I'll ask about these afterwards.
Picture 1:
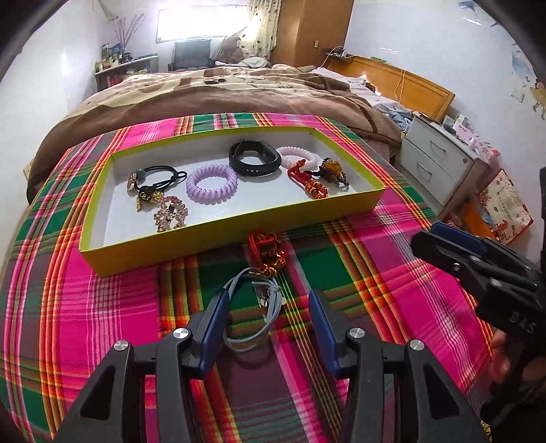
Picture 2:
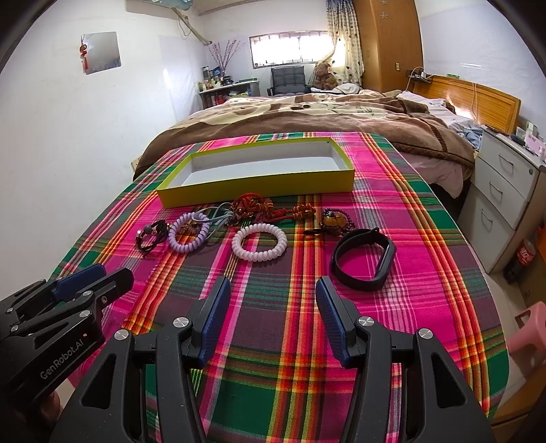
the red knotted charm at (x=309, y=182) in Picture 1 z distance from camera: 218 mm.
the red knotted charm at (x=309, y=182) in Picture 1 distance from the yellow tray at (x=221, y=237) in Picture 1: 120 mm.
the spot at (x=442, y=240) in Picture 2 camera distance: 177 mm.
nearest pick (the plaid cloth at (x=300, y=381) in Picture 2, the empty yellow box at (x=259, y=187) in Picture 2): The plaid cloth.
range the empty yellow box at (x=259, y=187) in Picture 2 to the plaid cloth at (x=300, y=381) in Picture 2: 220 mm.
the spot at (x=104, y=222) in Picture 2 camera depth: 297 mm.
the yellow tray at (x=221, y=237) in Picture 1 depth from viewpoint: 147 mm.
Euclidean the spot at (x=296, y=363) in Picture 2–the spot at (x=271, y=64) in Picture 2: 3252 mm.
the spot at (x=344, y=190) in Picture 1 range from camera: 230 mm.
